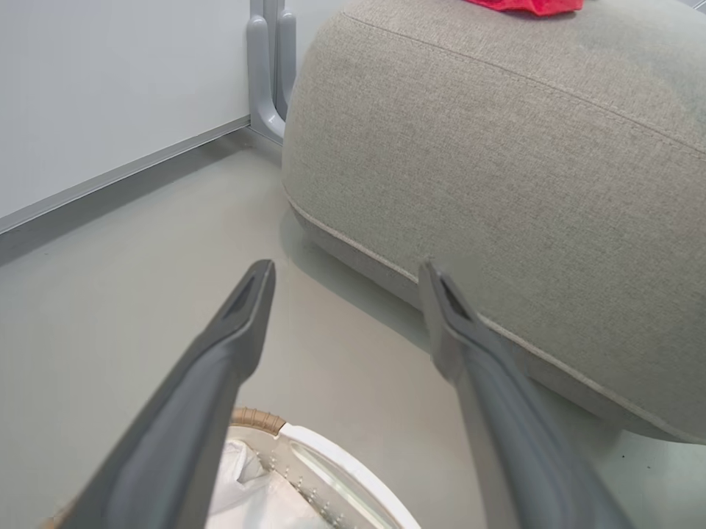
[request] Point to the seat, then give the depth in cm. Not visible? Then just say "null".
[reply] (565,183), 26.6 centimetres
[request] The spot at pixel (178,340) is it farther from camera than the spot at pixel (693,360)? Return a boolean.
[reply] true
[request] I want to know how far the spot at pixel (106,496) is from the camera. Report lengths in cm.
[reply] 4.9
